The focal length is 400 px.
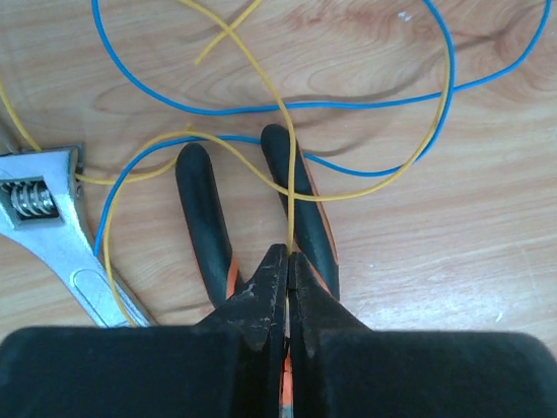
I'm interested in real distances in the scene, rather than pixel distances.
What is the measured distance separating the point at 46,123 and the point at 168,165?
0.050 meters

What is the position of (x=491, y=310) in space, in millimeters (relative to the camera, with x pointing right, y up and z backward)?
(115, -55, -211)

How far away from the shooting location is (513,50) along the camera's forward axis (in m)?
0.163

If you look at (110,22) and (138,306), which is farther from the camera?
(138,306)

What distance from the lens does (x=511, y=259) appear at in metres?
0.200

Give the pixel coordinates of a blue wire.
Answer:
[260, 109]

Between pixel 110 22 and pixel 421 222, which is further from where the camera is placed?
pixel 421 222

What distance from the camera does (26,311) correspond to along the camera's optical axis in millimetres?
189

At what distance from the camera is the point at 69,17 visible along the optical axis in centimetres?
14.7

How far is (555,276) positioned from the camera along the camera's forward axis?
0.676 feet

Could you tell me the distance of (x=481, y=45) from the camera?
0.162 metres

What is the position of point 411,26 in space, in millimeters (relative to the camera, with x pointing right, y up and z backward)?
(54, 74, -157)

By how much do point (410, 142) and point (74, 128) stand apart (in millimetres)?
142

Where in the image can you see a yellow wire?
[254,63]

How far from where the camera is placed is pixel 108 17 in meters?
0.148

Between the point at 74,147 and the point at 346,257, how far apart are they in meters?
0.128

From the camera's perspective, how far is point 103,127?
6.37 inches

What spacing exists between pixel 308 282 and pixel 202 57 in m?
0.101

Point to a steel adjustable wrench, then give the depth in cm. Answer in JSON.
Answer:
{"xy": [27, 203], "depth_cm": 15.9}
